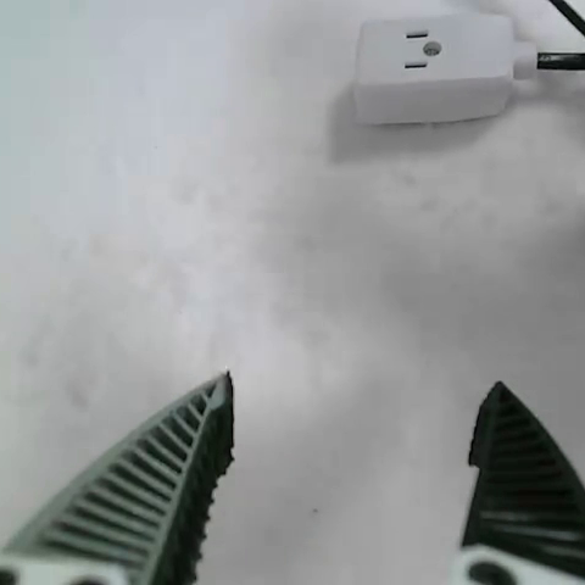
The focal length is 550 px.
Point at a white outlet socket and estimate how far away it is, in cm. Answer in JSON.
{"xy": [435, 67], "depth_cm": 17.5}
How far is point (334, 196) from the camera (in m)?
0.194
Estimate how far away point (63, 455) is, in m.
0.192
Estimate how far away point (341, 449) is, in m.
0.165
